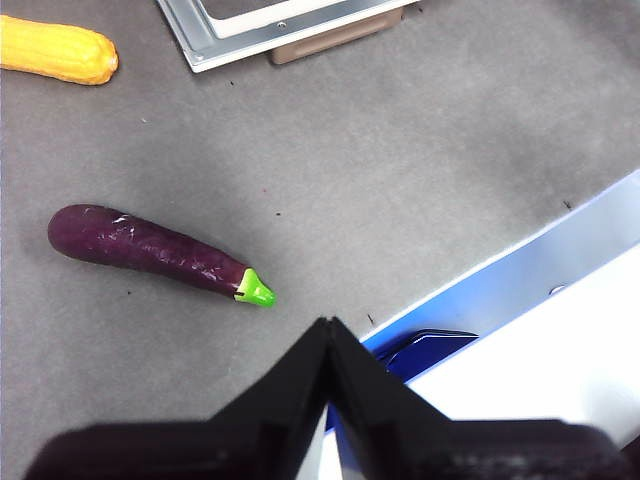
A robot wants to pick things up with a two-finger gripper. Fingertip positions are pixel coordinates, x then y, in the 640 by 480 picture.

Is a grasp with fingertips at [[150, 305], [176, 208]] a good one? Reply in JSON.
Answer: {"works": true}

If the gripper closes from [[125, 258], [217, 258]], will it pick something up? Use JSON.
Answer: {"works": false, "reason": "too_narrow"}

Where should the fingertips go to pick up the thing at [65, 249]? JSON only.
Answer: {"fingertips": [[157, 293], [182, 224]]}

